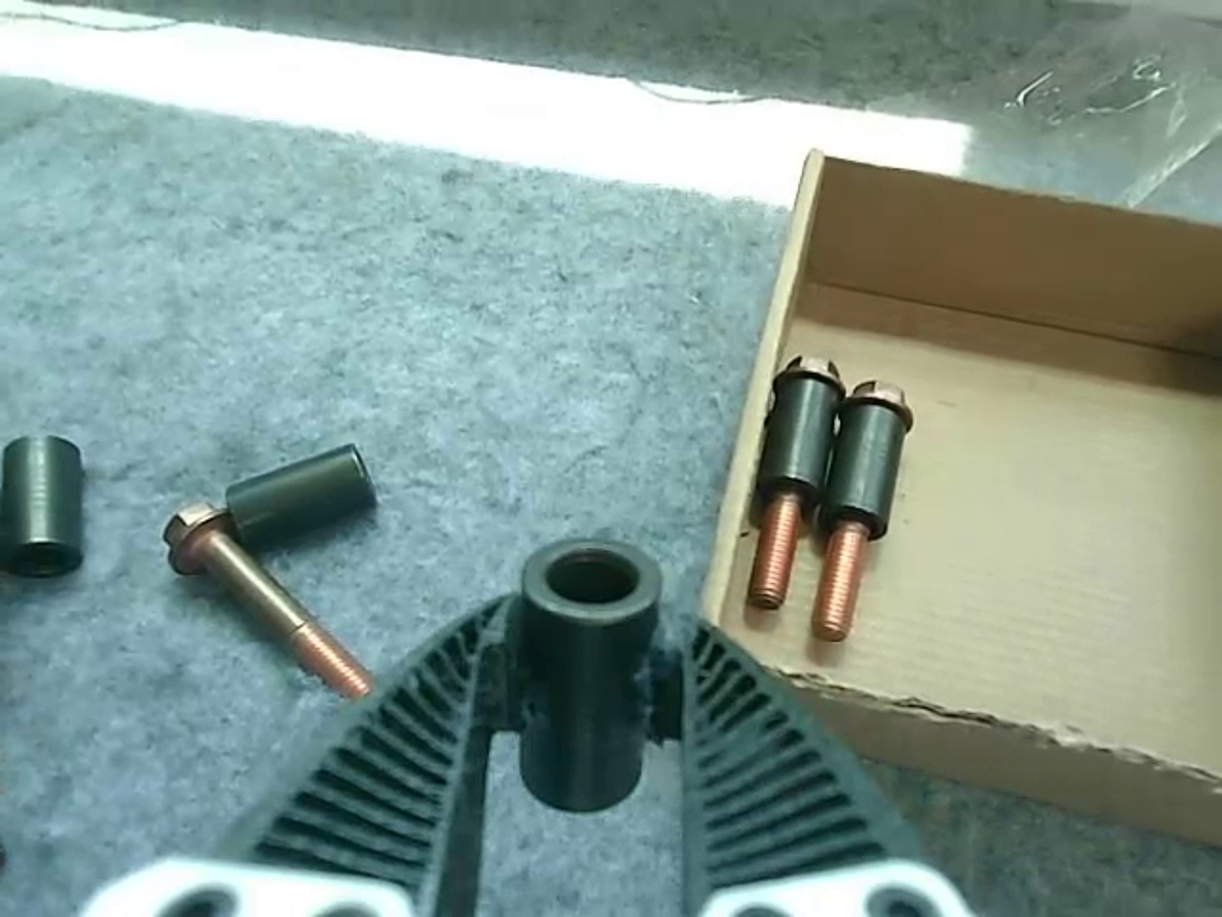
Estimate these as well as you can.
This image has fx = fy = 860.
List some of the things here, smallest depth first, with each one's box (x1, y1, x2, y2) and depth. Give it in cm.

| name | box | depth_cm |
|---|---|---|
| copper bolt | [162, 502, 372, 697] | 21.7 |
| copper bolt | [811, 522, 871, 642] | 22.2 |
| cardboard box | [705, 155, 1222, 842] | 22.5 |
| copper bolt | [748, 491, 802, 609] | 22.5 |

